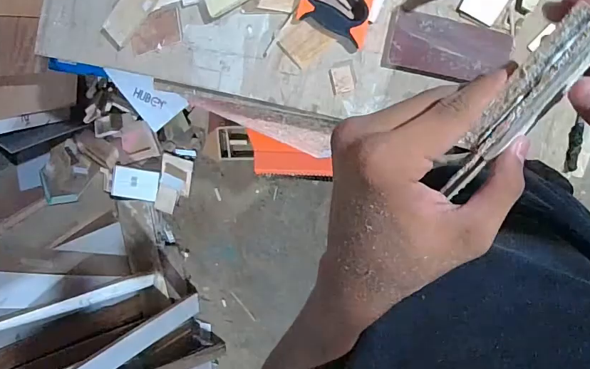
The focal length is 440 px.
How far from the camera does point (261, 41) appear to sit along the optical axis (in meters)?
0.706

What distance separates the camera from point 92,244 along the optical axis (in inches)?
60.59

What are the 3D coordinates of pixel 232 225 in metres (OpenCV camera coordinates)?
(-0.236, 0.149, 1.618)

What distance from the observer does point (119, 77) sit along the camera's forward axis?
1371 mm

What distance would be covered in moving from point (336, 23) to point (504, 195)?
53.5cm

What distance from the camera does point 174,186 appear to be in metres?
1.606

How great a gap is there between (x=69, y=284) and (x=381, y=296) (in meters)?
1.536

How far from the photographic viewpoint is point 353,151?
191 millimetres

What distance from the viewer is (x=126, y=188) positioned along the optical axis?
1568 mm

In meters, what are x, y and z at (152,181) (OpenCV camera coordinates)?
(-0.544, -0.009, 1.588)

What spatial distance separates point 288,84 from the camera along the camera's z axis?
2.344 feet

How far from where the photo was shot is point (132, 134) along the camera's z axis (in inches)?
60.42

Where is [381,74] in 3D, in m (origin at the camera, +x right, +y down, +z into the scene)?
(0.134, -0.178, 0.684)

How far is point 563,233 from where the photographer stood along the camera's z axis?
1.113 feet
